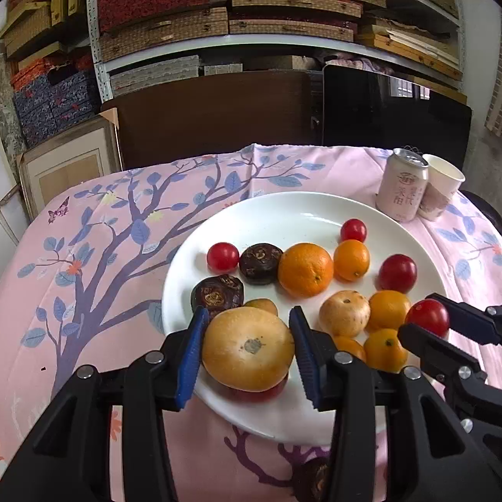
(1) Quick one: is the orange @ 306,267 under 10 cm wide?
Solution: yes
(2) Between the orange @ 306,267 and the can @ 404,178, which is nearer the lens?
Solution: the orange
